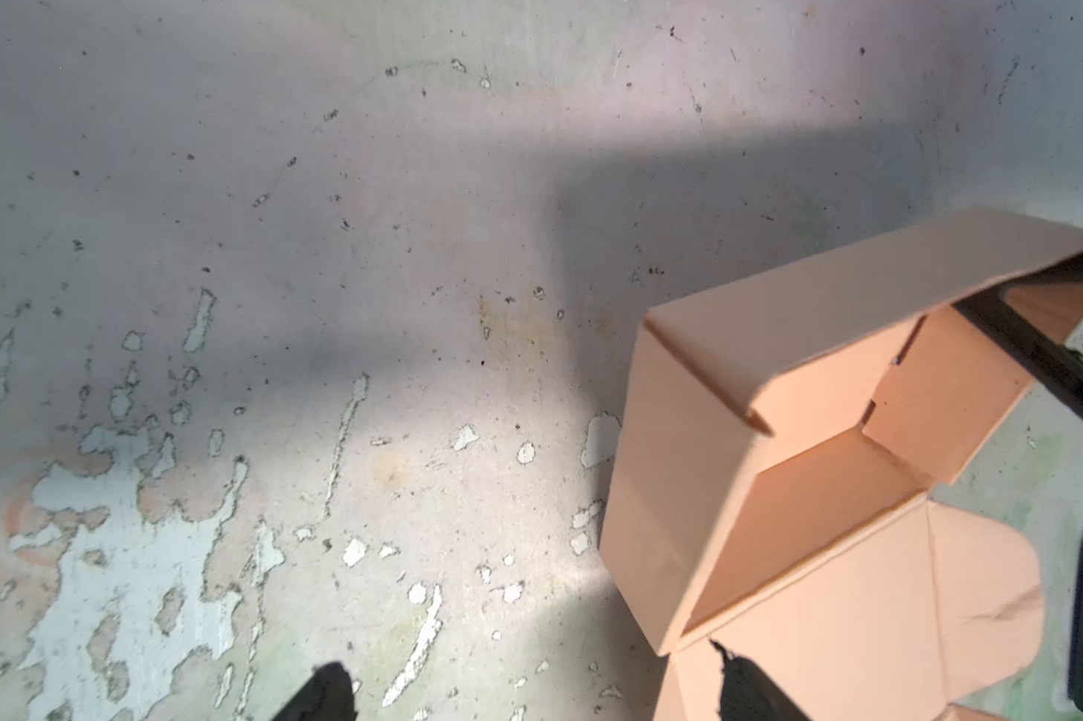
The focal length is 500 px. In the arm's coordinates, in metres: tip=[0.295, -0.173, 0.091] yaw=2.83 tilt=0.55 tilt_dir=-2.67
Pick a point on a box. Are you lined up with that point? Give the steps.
Box: at (841, 555)
Where the gripper would land: (442, 526)
Error right in the image ≈ 0.134 m
Error up in the image ≈ -0.016 m
Image right, in the arm's axes = (cos(yaw), sin(yaw)) = (cos(2.83), sin(2.83)) = (-0.952, 0.307)
Image up, in the arm's axes = (-sin(yaw), cos(yaw)) = (-0.307, -0.952)
Move = error right × image right + error up × image up = 0.134 × (-0.952, 0.307) + (-0.016) × (-0.307, -0.952) = (-0.123, 0.056) m
Target = tip + move = (0.295, -0.173) + (-0.123, 0.056) = (0.172, -0.117) m
Length of the move = √((-0.123)² + 0.056²) = 0.135 m
Lined up (within 0.02 m)? 0.135 ≥ 0.02, so no
